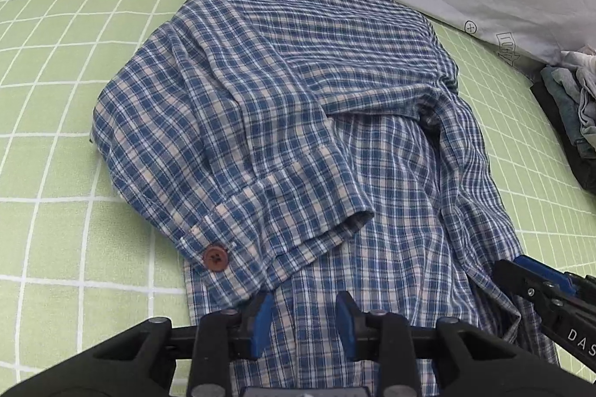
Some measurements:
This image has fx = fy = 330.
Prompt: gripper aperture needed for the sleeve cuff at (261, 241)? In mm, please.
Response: Approximately 50 millimeters.

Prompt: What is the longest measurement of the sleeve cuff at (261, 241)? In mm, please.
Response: Approximately 95 millimeters.

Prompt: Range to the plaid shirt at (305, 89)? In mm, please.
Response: Approximately 179 millimeters.

